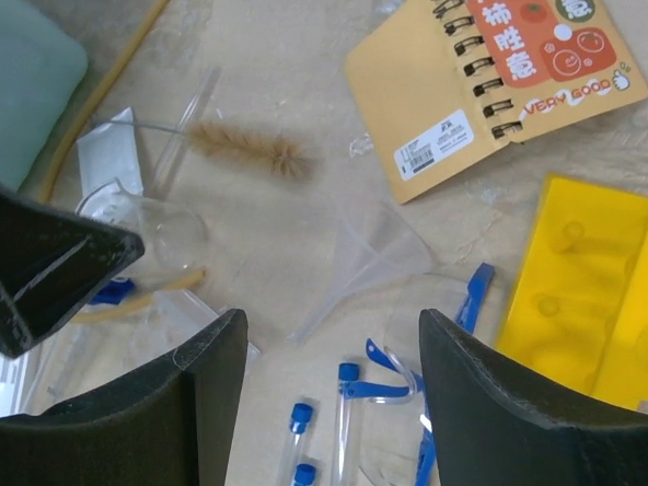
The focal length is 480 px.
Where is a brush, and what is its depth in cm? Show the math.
Position in the image: (236, 145)
Endpoints: (204, 155), (213, 122)
Span in pixels = √((213 - 204)² + (155 - 122)²) = 34 px
Real span ≈ 2.5 cm
Distance = focal length × real span / span in pixels = 480 × 2.5 / 34 = 35.3 cm
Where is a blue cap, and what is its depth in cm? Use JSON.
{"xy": [300, 416], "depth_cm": 30.2}
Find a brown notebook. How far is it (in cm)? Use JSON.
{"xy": [474, 73], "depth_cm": 25.3}
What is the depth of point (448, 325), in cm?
12.5
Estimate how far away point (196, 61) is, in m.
0.351
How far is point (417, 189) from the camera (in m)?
0.284
